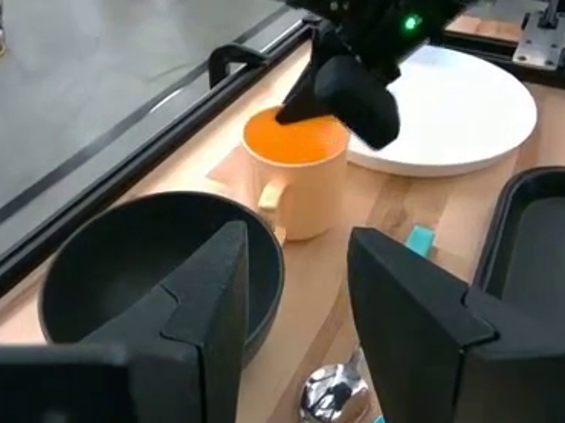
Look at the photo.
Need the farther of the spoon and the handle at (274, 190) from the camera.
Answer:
handle
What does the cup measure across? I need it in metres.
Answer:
0.081
